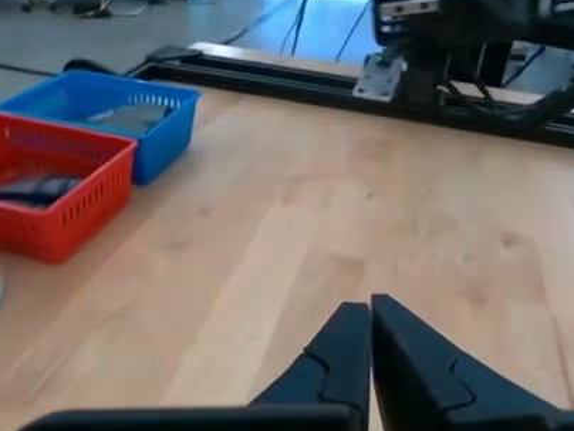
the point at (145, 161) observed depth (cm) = 42.2
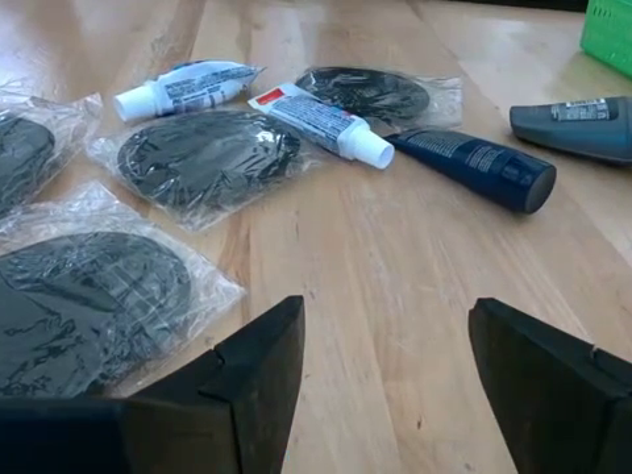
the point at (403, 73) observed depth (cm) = 36.4
